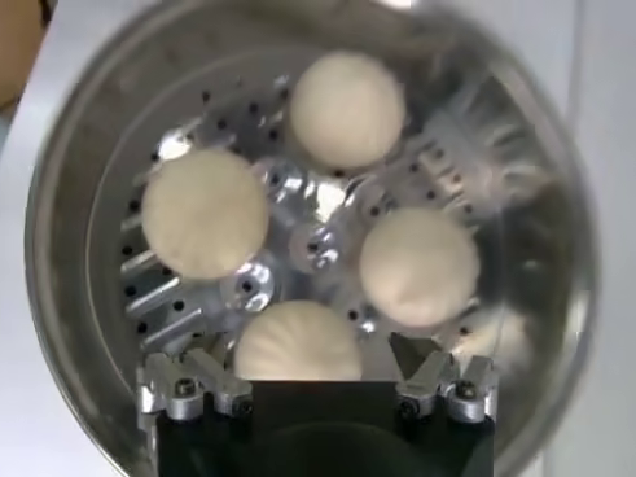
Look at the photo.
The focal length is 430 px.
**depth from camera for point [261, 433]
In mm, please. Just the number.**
134

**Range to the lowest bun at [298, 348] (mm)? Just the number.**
255

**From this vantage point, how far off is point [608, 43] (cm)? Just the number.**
51.6

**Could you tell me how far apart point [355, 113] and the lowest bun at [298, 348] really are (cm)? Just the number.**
14.8

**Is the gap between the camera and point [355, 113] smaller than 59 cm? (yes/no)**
Yes.

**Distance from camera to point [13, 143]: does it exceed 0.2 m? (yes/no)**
Yes.

